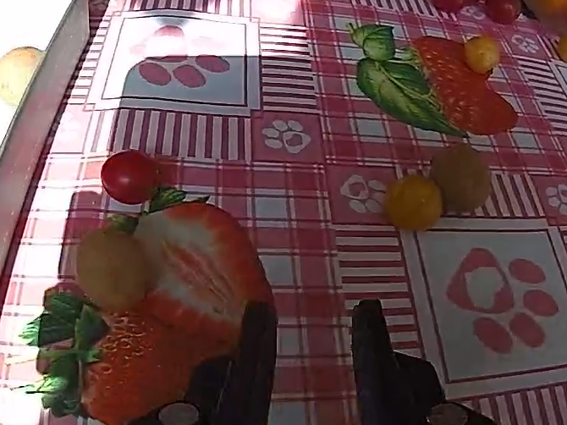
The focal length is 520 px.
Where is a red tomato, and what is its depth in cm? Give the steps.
Position in the image: (128, 173)
Edges: (129, 150), (129, 203)
Size in the image = 203 - 150 = 53 px
Physical size ≈ 1.8 cm
Depth = focal length * physical size / size in the image = 520 * 1.8 / 53 = 17.7 cm
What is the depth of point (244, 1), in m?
0.27
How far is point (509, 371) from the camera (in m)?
0.17
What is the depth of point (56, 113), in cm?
19.8
